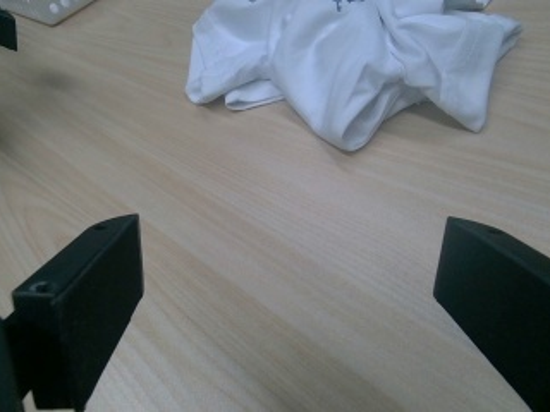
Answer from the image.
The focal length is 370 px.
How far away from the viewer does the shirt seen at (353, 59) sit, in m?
0.191 m.
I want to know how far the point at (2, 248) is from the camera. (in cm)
20.0 cm.
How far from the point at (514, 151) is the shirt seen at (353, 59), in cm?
8.7 cm.
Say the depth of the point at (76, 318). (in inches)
2.2 in.
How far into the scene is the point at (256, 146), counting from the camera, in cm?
21.1 cm.
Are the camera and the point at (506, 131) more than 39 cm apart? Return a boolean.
False
